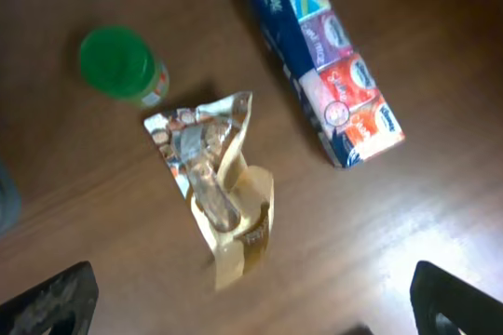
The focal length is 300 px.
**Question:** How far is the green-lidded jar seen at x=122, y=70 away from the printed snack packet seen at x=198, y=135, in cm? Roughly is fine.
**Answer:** 10 centimeters

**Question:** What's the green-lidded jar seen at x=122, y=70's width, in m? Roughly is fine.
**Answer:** 0.06 meters

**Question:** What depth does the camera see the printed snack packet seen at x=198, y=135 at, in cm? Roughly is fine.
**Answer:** 33 centimeters

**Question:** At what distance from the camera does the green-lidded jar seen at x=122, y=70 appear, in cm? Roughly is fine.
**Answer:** 29 centimeters

